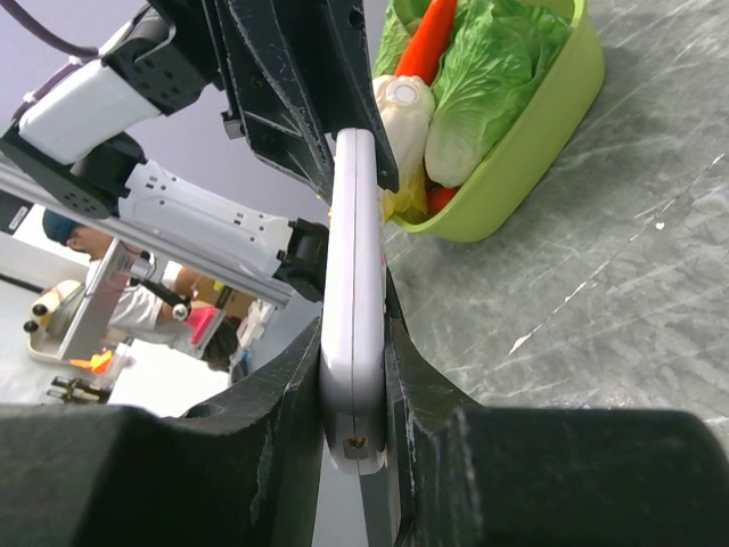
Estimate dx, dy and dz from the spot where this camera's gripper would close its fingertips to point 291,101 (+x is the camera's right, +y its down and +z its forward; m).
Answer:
(-0.031, -0.093, 0.048)

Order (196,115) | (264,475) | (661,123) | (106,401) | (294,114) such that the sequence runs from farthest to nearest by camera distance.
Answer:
(106,401) > (196,115) > (661,123) > (294,114) > (264,475)

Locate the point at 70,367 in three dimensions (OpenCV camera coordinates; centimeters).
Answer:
(-182.7, 58.2, 267.4)

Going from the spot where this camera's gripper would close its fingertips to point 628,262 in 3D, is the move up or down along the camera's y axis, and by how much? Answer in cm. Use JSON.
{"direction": "up", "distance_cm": 2.5}

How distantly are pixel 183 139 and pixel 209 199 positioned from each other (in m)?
0.300

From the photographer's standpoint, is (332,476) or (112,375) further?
(112,375)

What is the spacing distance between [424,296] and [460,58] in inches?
10.61

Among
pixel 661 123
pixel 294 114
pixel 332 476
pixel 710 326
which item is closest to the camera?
pixel 294 114

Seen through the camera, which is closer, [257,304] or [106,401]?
[257,304]

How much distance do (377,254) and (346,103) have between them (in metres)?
0.105

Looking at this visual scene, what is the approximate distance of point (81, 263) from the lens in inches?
117.28

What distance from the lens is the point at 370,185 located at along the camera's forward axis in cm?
16.5

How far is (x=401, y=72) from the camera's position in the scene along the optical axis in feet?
1.408

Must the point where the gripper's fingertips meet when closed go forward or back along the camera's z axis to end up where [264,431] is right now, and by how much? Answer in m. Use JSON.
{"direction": "back", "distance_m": 0.080}

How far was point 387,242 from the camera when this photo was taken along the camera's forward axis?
68.9 cm

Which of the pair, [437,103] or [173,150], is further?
[173,150]

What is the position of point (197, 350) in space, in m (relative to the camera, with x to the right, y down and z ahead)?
(-0.635, 0.288, 1.618)

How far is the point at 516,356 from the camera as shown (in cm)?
38.1

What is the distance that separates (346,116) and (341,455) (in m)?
0.158

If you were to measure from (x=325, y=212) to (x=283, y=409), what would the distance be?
837 millimetres

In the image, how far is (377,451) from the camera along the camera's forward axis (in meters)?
0.117

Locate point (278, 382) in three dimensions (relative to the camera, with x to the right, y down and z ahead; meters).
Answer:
(-0.019, 0.022, 0.090)

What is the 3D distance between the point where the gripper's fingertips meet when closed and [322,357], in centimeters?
3.7

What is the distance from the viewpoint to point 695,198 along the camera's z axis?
30.8cm

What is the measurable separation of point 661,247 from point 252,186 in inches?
27.30

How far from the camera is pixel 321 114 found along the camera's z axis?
24.1 cm

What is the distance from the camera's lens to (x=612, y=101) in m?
0.416
